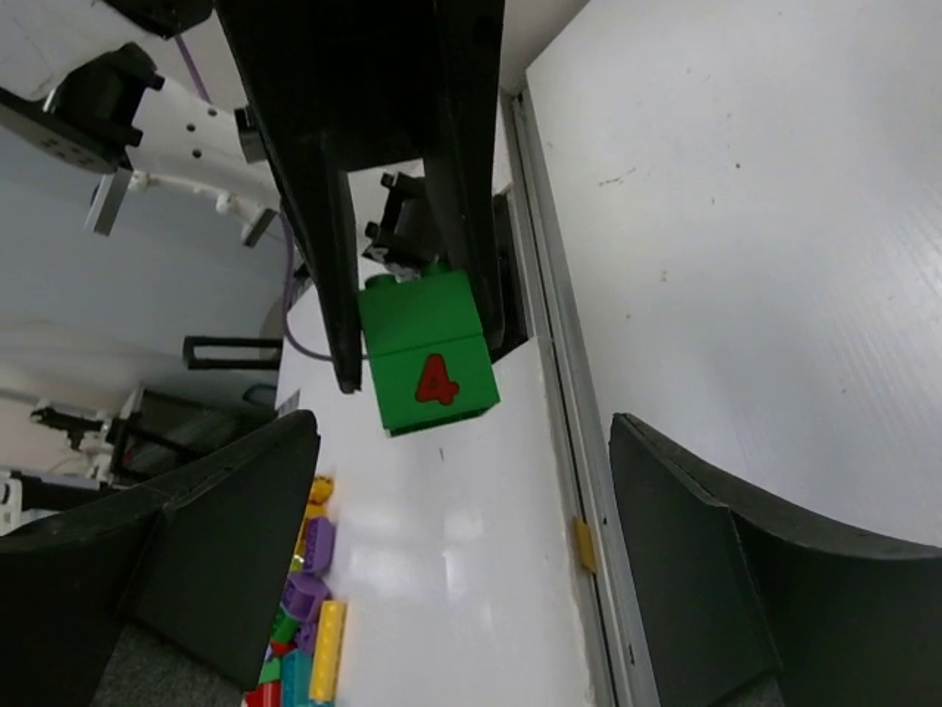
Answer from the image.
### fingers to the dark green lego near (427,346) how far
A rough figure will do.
It's 2 centimetres.

